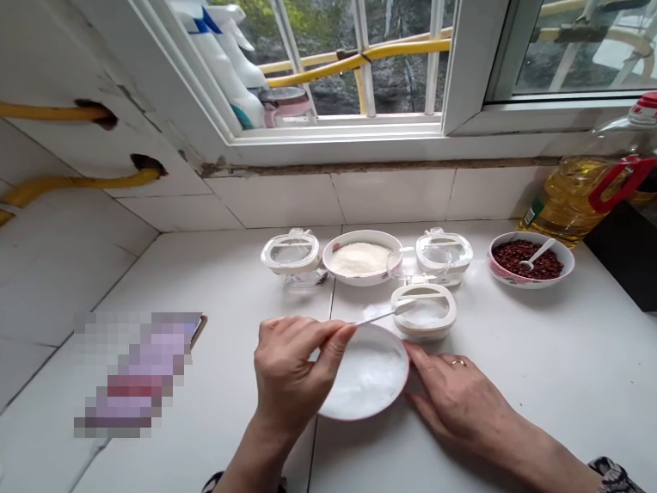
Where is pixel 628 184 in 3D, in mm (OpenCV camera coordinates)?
(367, -105, 255)

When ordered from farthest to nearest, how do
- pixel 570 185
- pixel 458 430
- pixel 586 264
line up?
pixel 586 264 > pixel 570 185 > pixel 458 430

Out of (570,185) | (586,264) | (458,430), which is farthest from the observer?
(586,264)

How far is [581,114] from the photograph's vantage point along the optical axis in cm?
30.6

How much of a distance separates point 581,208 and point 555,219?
0.139 feet

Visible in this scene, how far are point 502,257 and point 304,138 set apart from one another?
0.387 metres

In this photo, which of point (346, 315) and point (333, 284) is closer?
point (346, 315)

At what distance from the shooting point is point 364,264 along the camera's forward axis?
1.324ft

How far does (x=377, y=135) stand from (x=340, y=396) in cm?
45.4

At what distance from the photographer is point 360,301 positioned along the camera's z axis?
0.409 meters

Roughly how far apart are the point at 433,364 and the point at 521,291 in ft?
0.711

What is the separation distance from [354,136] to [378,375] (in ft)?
1.407

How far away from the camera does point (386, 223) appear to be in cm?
51.8

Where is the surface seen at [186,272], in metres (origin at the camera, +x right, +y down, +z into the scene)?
(-0.232, 0.061, 0.541)

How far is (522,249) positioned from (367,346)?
11.62 inches

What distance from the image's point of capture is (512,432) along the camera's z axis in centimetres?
20.3

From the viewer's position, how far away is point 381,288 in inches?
16.41

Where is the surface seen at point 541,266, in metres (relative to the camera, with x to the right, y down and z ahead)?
(0.304, 0.039, 0.327)

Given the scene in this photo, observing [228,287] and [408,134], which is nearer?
[408,134]

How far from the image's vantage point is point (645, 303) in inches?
11.31

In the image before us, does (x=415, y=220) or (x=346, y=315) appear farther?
(x=415, y=220)

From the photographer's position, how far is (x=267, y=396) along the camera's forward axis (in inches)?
8.87

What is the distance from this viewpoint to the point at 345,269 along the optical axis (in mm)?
412
